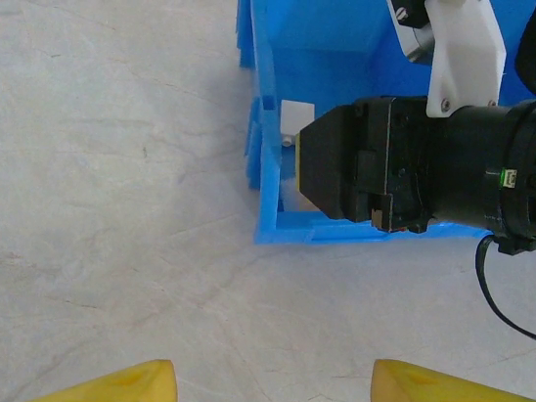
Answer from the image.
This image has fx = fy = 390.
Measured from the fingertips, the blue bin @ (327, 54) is 39.3 cm away.
